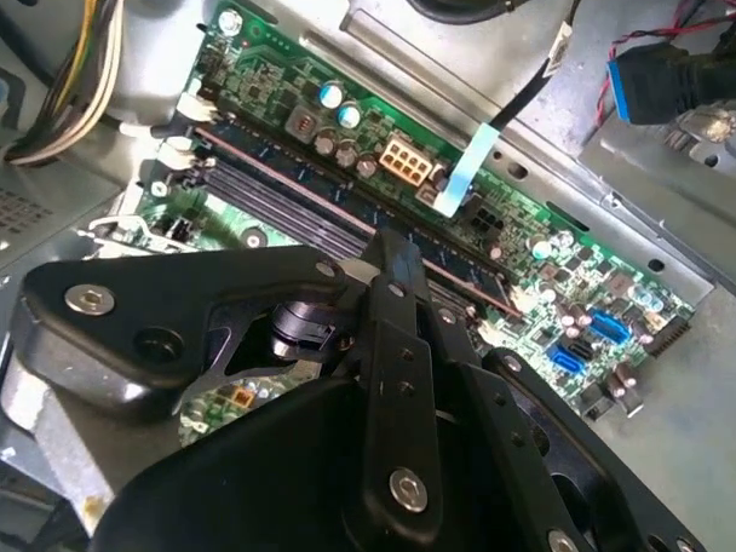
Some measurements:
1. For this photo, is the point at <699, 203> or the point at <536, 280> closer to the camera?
The point at <699, 203>, it seems.
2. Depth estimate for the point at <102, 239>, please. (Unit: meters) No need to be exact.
Approximately 0.18m.
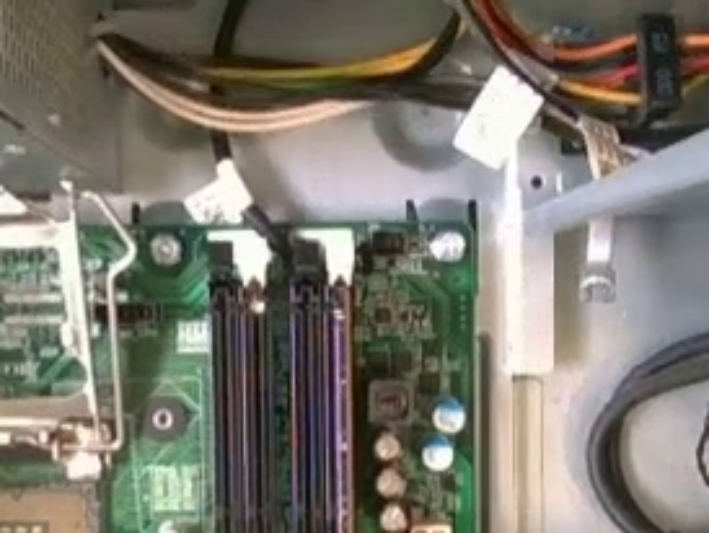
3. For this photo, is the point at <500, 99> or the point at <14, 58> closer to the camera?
The point at <14, 58>, it seems.
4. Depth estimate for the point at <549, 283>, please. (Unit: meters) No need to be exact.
Approximately 0.27m.
